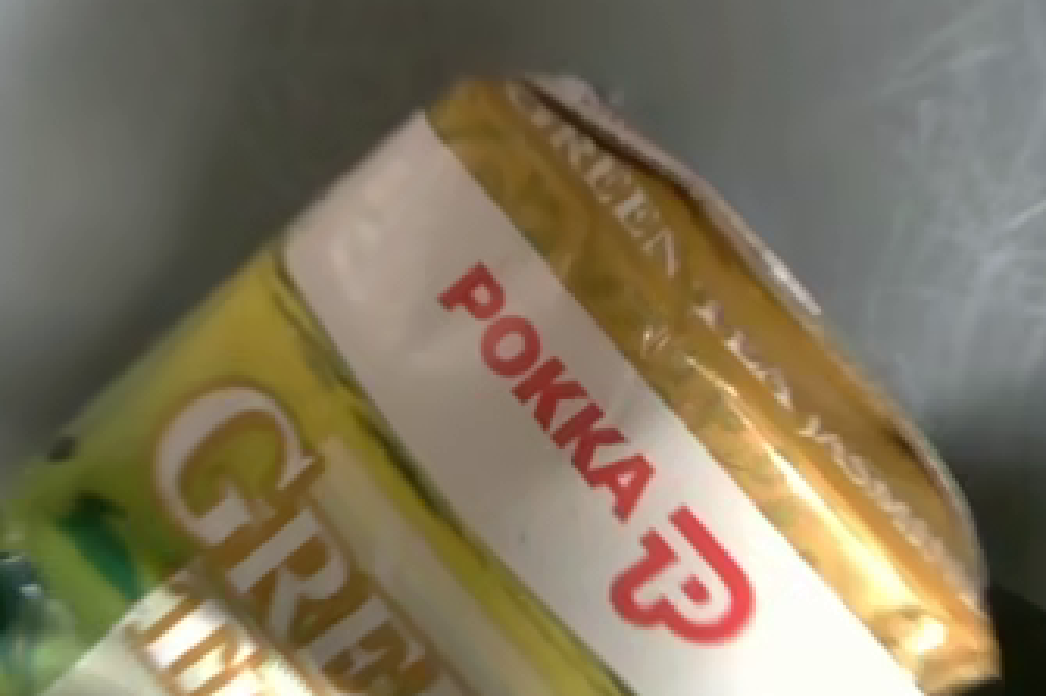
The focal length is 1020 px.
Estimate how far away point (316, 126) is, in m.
0.12
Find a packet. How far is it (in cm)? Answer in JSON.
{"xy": [491, 544], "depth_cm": 7.6}
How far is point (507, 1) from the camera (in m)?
0.11
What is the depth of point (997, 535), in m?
0.10
